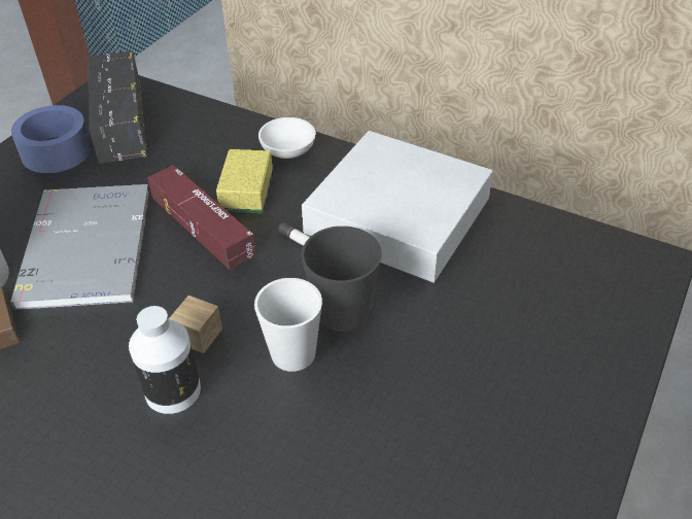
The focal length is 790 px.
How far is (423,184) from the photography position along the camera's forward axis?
1042 millimetres

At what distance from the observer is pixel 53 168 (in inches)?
45.13

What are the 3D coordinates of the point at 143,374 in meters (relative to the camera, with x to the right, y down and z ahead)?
(-0.207, 0.118, 0.812)

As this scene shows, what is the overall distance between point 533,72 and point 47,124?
0.801 meters

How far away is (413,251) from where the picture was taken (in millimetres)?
968

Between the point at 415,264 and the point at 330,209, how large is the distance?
131 millimetres

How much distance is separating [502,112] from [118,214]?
0.734 meters

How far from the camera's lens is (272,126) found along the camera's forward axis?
1.190m

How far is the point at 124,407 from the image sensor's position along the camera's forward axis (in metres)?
0.863

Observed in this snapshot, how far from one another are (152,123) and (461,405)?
0.683 metres

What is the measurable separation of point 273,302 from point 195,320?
93mm

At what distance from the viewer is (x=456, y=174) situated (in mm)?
1057

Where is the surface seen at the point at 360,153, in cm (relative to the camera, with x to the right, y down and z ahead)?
(2.1, -14.6, 109.1)

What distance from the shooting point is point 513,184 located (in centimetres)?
153.7

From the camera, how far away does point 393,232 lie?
38.51 inches

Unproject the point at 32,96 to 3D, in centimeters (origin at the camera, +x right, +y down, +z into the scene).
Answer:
(-100.0, -52.1, 253.3)

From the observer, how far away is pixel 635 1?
3.920 feet
